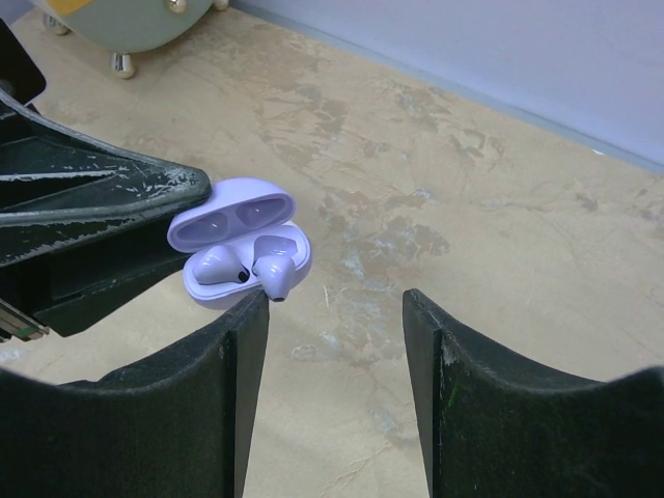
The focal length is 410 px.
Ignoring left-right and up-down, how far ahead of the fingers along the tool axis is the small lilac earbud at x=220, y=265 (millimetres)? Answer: 7 millimeters
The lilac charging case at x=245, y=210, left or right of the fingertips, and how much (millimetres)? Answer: 33 millimeters left
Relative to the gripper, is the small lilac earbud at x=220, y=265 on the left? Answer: yep
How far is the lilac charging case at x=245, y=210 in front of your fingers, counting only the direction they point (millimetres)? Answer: 26 millimeters
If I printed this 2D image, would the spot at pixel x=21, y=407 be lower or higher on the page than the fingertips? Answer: lower
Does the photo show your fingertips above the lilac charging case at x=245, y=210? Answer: nope
